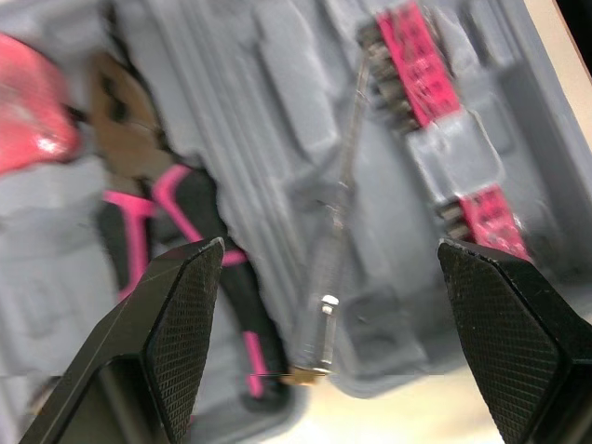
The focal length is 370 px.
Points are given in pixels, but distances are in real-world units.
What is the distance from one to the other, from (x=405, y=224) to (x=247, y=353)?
8.0cm

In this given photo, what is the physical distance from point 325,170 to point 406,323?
68 millimetres

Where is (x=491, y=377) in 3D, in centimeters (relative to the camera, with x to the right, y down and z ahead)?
(4.2, 3.3, 7.6)

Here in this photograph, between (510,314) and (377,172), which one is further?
(377,172)

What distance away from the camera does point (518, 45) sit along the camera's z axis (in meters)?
0.141

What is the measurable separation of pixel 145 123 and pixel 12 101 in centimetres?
5.1

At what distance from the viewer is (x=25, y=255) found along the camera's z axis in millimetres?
144

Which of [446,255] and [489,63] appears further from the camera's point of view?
[489,63]

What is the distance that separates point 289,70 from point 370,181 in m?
0.056

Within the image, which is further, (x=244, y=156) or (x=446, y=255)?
(x=244, y=156)

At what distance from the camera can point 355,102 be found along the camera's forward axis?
0.147m

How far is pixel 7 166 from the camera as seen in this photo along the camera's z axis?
0.140 meters

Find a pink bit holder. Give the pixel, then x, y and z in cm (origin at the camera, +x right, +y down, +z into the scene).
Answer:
(435, 101), at (5.5, -4.7, 14.2)

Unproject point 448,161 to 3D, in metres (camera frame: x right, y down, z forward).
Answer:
(0.060, -0.024, 0.141)

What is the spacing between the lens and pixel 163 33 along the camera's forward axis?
0.479ft

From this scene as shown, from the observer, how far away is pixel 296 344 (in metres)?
0.128

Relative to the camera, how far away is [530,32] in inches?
5.46

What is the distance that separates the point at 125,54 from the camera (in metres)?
0.146
